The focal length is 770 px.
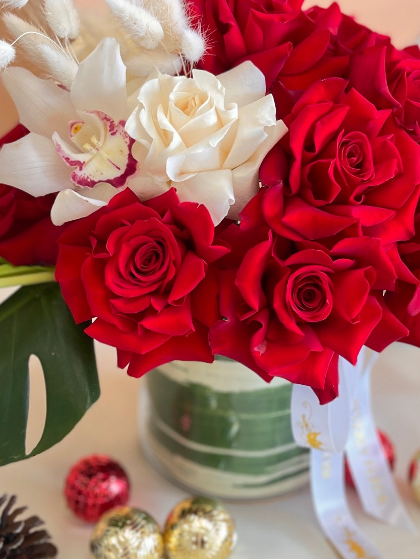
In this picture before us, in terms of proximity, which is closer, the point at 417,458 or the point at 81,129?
the point at 81,129

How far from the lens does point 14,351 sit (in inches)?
22.4

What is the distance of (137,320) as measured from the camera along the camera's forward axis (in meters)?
0.48

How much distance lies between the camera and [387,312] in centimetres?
50

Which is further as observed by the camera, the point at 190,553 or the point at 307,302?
the point at 190,553

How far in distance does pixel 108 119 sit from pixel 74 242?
0.28ft

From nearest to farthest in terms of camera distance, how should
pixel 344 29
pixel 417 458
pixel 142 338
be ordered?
pixel 142 338, pixel 344 29, pixel 417 458

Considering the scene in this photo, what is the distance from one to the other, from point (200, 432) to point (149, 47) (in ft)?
1.02

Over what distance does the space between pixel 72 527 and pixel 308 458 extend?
0.67ft

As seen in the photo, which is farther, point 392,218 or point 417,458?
point 417,458

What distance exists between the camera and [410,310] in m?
0.50

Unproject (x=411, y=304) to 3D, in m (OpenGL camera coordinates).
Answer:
(0.13, -0.02, -0.50)

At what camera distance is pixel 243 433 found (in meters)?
0.63

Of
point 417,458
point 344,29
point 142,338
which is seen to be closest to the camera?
point 142,338

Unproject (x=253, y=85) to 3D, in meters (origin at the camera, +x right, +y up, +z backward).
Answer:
(0.03, 0.13, -0.50)

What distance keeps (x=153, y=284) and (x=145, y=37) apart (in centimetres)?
17

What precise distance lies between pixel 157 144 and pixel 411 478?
38cm

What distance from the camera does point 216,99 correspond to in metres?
0.48

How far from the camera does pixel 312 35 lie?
1.70 feet

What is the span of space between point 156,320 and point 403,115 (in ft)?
0.72

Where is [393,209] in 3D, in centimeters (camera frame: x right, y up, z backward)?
(12, 4, -49)

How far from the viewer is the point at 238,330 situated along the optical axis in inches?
19.4

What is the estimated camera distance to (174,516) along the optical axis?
2.03 feet
